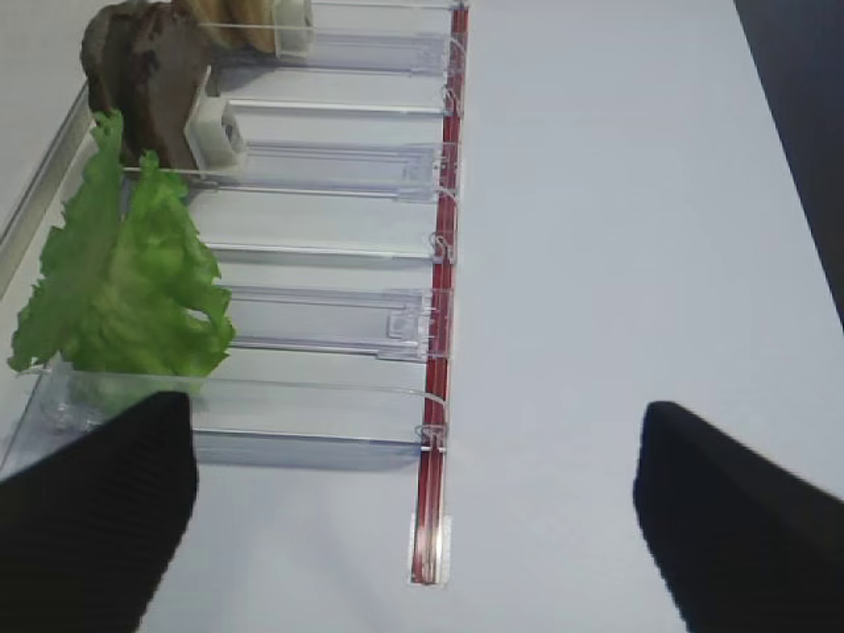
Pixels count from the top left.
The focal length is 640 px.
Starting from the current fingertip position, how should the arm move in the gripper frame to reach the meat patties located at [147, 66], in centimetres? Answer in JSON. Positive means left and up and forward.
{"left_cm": 12.8, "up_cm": 5.7, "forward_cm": 21.8}
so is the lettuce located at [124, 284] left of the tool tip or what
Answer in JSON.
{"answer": true}
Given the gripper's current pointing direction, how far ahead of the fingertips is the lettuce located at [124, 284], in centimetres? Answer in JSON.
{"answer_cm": 14.8}
